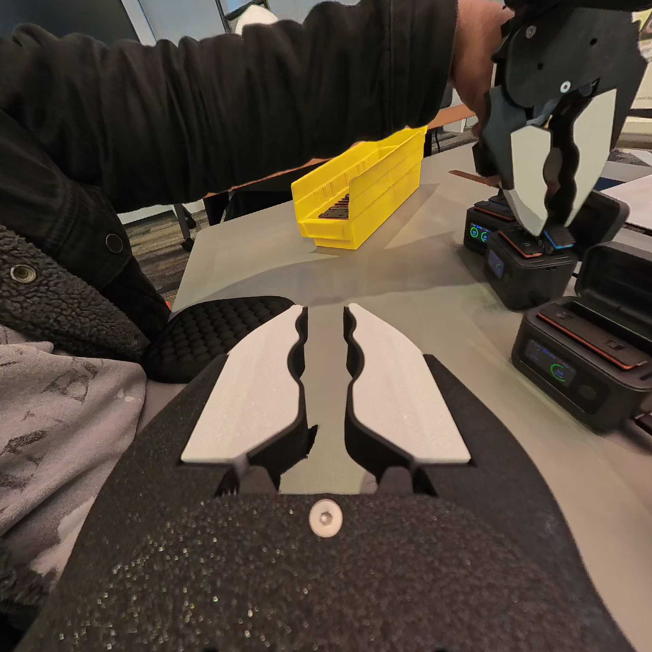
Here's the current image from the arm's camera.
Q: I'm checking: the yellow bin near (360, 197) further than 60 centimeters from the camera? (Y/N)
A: N
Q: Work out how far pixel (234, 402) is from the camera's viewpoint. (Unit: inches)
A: 3.0
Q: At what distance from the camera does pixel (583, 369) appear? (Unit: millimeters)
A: 163
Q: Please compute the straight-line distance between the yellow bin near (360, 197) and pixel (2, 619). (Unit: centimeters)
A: 46.6
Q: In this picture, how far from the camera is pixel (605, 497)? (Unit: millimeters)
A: 151
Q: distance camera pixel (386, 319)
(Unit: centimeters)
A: 29.6
